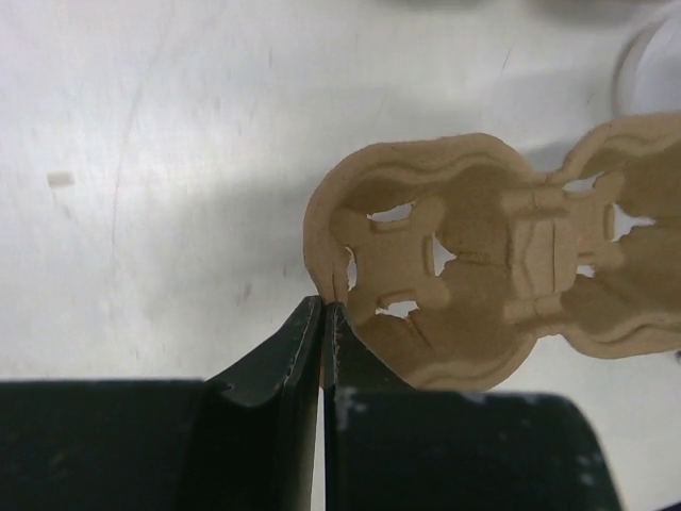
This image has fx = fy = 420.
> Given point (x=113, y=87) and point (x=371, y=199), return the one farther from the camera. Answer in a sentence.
Seen from the camera, of point (x=113, y=87) and point (x=371, y=199) the further one is point (x=113, y=87).
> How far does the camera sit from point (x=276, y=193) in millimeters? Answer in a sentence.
The distance from the camera to point (x=276, y=193) comes out to 238 millimetres.
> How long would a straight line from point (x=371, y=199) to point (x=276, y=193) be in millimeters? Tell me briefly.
The Euclidean distance from point (x=371, y=199) to point (x=276, y=193) measures 80 millimetres.
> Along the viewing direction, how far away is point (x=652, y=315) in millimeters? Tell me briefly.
The camera is separated from point (x=652, y=315) by 197 millimetres.
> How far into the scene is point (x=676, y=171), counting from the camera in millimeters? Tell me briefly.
The distance from the camera to point (x=676, y=171) is 195 millimetres.
